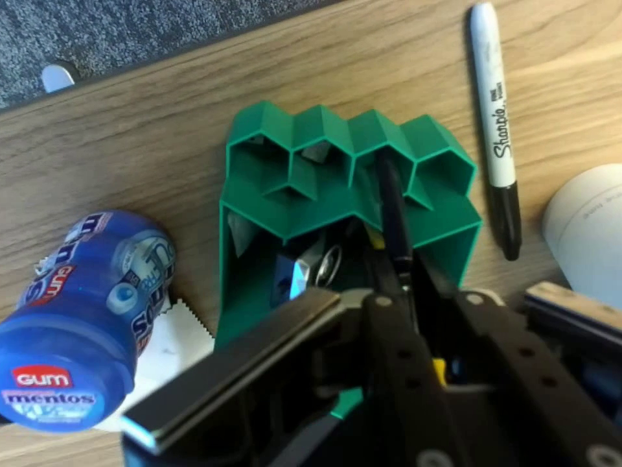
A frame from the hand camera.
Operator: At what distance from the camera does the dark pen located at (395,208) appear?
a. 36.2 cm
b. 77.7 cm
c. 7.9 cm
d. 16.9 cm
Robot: d. 16.9 cm
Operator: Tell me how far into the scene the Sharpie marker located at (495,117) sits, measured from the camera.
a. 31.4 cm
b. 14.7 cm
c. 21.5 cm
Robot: c. 21.5 cm
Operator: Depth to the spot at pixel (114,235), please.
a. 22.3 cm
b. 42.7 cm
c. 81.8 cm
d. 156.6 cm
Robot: a. 22.3 cm
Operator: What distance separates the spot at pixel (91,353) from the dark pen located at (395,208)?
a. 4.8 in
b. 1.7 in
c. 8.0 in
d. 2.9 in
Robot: a. 4.8 in
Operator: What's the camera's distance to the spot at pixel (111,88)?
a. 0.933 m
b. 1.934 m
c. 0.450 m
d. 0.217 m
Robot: d. 0.217 m
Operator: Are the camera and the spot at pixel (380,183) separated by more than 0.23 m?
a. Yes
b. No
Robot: b. No
